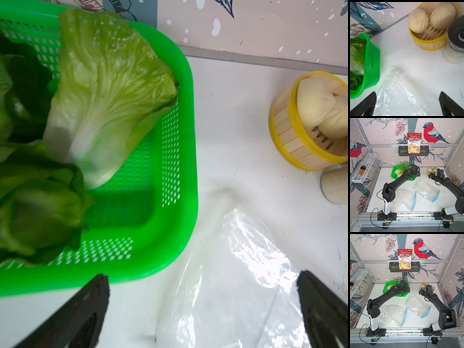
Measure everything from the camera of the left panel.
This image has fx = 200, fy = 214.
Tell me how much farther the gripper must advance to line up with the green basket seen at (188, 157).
13.6 centimeters
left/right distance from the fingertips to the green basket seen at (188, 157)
Left: 1.3 centimeters
